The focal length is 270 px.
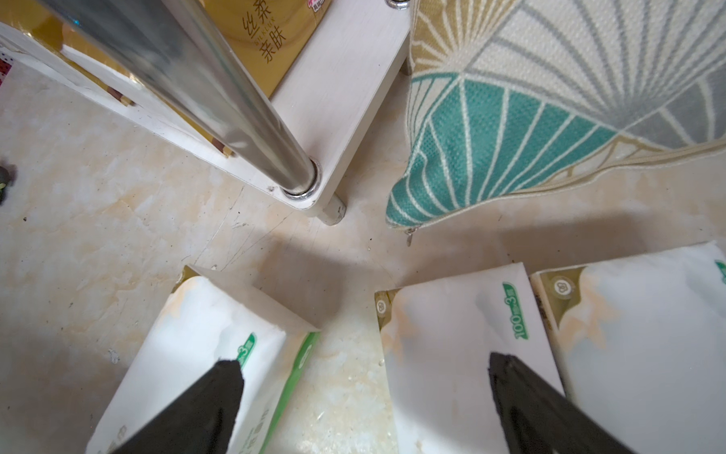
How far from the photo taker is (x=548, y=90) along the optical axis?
10.1 cm

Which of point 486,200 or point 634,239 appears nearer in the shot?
point 486,200

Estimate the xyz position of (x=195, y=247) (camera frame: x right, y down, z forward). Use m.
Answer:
(-0.165, 0.018, 0.268)

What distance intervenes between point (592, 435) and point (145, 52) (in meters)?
0.152

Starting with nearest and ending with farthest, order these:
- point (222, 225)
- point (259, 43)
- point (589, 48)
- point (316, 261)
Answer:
point (589, 48) < point (259, 43) < point (316, 261) < point (222, 225)

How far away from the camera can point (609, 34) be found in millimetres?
94

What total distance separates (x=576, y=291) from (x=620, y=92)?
89 mm

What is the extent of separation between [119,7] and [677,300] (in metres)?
0.241

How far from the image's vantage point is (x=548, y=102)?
0.337 ft

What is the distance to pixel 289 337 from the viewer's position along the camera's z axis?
0.156 m

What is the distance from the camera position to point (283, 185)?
0.553ft

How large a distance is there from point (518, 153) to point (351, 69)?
140 mm

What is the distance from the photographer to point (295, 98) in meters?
0.205

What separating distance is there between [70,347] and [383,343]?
32.1cm

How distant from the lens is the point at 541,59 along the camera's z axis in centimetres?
9.8

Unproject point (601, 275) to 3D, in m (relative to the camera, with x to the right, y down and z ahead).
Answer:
(0.123, 0.024, 0.140)

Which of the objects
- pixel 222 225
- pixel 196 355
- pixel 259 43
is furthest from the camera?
pixel 222 225

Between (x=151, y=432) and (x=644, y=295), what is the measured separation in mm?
202

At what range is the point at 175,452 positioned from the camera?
0.069 meters

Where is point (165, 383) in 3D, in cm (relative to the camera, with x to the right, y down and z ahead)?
(-11.1, 8.2, 15.3)

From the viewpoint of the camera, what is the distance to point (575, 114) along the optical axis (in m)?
0.104

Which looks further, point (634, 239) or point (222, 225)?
point (222, 225)

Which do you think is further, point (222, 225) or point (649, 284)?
point (222, 225)
